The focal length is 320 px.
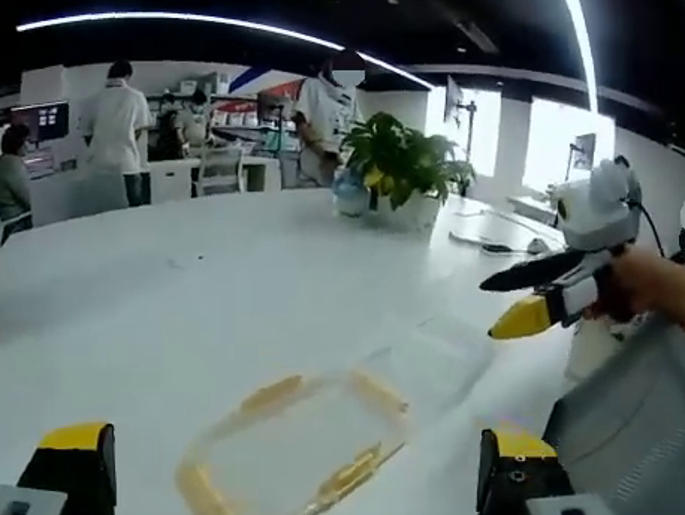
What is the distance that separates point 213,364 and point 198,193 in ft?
9.99

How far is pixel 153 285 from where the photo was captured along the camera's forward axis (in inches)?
17.06

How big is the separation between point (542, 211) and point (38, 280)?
13.249ft

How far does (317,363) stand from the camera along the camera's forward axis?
0.33m

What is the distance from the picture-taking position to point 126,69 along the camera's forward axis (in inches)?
72.71

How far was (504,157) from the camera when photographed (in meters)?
4.83

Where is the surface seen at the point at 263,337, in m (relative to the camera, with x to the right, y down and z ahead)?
(-0.091, 0.093, 0.353)

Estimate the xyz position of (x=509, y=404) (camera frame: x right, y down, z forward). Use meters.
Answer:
(0.189, 0.154, 0.285)

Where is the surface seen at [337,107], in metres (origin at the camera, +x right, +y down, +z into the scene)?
(-0.009, -0.874, 1.693)

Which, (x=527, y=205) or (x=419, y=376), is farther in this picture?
(x=527, y=205)

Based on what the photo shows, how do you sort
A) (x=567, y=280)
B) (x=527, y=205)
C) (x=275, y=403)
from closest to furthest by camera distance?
1. (x=567, y=280)
2. (x=275, y=403)
3. (x=527, y=205)

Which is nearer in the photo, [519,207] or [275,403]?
[275,403]

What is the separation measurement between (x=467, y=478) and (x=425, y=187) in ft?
2.49

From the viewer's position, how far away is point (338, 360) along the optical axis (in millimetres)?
334

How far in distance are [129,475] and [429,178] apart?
33.96 inches

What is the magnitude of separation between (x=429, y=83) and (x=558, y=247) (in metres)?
5.72

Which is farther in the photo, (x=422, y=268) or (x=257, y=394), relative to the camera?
(x=422, y=268)

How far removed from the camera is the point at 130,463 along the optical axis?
16.3 centimetres

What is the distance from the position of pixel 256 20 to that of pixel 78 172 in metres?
3.99

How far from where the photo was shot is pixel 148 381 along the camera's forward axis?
9.88 inches

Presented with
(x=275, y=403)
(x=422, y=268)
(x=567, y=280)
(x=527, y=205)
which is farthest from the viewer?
(x=527, y=205)

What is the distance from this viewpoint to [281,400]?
0.27 metres

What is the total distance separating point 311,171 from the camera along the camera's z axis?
1.59 meters
